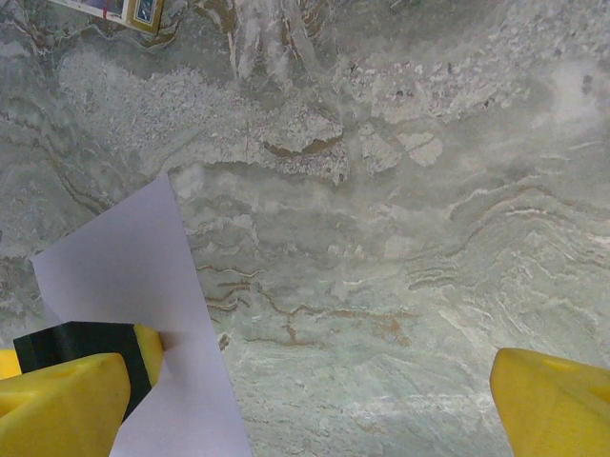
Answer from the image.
Does the TCP fall short of the paper at (124, 268) after 27 cm along its heading?
Nope.
Left or right: which way must the jaws travel to line up with the paper at (124, 268)?
Left.
